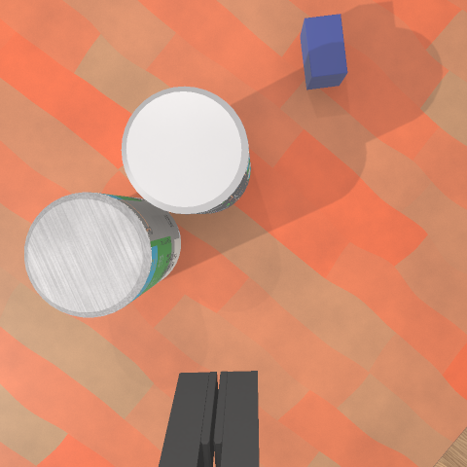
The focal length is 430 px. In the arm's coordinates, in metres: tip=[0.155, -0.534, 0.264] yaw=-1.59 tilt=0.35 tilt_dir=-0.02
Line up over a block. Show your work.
Block: pixel (323, 52)
Spot straight below the gripper: (244, 265)
Gap right in the image ≈ 0.064 m
Gap up in the image ≈ 0.162 m
Image right, in the arm's axes = (cos(yaw), sin(yaw)) = (cos(-1.59), sin(-1.59)) = (-0.019, -1.000)
Image up, in the arm's axes = (-sin(yaw), cos(yaw)) = (1.000, -0.019)
Move = gap right × image right + gap up × image up = 0.064 × (-0.019, -1.000) + 0.162 × (1.000, -0.019) = (0.161, -0.067) m
Target = tip + move = (0.155, -0.534) + (0.161, -0.067) = (0.316, -0.601) m
Length of the move = √(0.161² + (-0.067)²) = 0.174 m
Lined up before moving (within 0.02 m)? 0.174 ≥ 0.02, so no
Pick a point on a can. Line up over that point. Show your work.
Can: pixel (99, 252)
Spot straight below the gripper: (244, 265)
Gap right in the image ≈ -0.080 m
Gap up in the image ≈ 0.023 m
Image right, in the arm's axes = (cos(yaw), sin(yaw)) = (cos(-1.59), sin(-1.59)) = (-0.019, -1.000)
Image up, in the arm's axes = (-sin(yaw), cos(yaw)) = (1.000, -0.019)
Move = gap right × image right + gap up × image up = -0.080 × (-0.019, -1.000) + 0.023 × (1.000, -0.019) = (0.025, 0.080) m
Target = tip + move = (0.155, -0.534) + (0.025, 0.080) = (0.180, -0.454) m
Length of the move = √(0.025² + 0.080²) = 0.084 m
Lined up before moving (within 0.02 m)? 0.084 ≥ 0.02, so no
